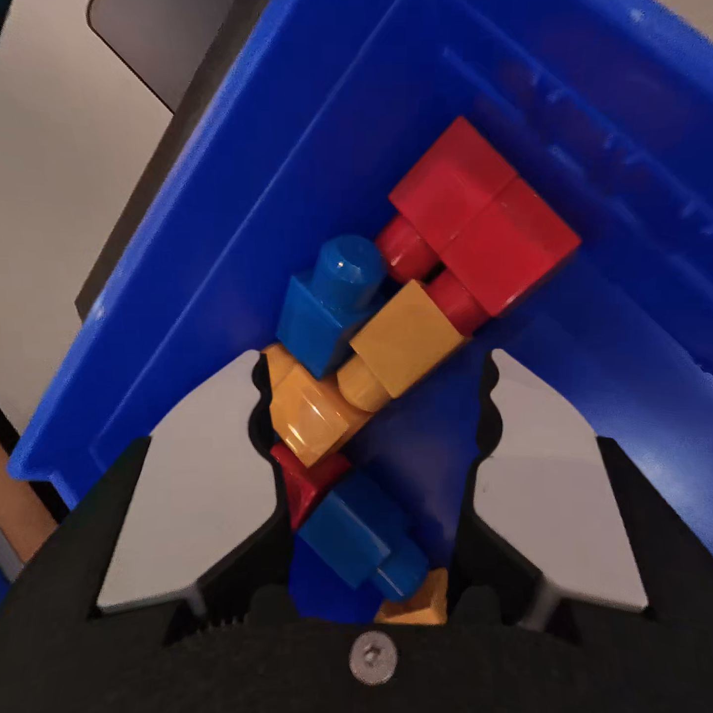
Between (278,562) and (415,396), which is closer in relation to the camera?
(278,562)

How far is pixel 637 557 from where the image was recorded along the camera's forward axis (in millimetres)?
59

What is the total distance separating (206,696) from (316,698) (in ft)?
0.04

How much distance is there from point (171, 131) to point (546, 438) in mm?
261

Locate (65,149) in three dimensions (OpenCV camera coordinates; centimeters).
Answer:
(-18.8, -13.3, 28.1)

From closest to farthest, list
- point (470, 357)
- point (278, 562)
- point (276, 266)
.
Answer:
point (278, 562)
point (276, 266)
point (470, 357)

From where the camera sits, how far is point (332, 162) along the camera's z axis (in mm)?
136

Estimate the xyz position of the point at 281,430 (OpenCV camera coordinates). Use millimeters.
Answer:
(-34, 35, 186)

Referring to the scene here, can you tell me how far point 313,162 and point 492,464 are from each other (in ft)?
0.35

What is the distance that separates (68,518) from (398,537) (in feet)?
0.45

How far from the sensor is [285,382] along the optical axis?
18.5 cm

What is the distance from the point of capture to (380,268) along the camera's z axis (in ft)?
0.51

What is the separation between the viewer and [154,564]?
63 mm

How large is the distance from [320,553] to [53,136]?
31.4 centimetres

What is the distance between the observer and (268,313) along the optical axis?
178mm

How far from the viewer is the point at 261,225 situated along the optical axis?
13.9cm

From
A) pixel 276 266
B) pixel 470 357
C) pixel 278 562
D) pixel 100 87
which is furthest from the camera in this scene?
pixel 100 87

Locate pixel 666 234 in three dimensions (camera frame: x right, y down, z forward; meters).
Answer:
(0.082, -0.032, 0.102)

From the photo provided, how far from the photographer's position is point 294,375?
7.19 inches

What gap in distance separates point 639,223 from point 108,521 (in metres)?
0.14

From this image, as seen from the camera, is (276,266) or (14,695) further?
(276,266)

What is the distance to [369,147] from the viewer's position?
5.57 inches
